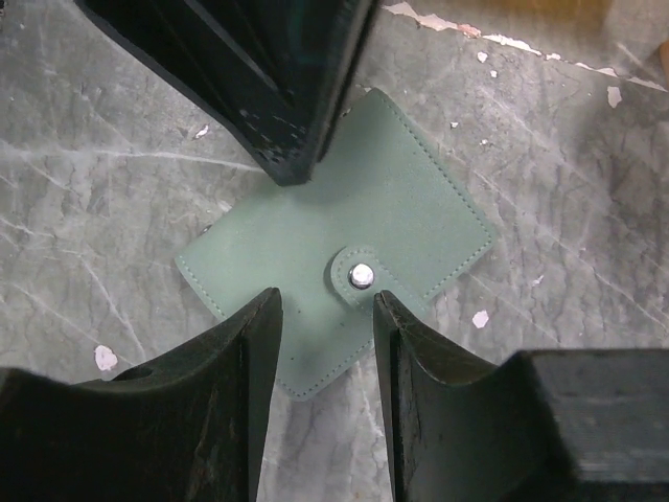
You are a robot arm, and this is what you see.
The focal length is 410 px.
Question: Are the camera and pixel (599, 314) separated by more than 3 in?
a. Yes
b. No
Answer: a

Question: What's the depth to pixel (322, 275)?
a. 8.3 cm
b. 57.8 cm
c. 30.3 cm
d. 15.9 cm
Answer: d

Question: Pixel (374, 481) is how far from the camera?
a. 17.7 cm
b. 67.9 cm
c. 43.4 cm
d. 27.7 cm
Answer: a

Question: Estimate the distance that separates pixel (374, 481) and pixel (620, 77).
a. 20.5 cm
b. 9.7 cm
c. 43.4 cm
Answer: a

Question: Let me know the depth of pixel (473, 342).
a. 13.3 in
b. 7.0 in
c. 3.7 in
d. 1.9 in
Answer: b

